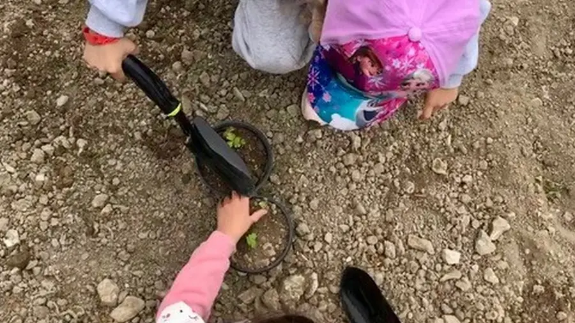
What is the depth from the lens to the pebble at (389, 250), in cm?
158.7
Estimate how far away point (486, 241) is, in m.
1.594
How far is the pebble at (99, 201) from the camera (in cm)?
158.0
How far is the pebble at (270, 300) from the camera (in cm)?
153.1
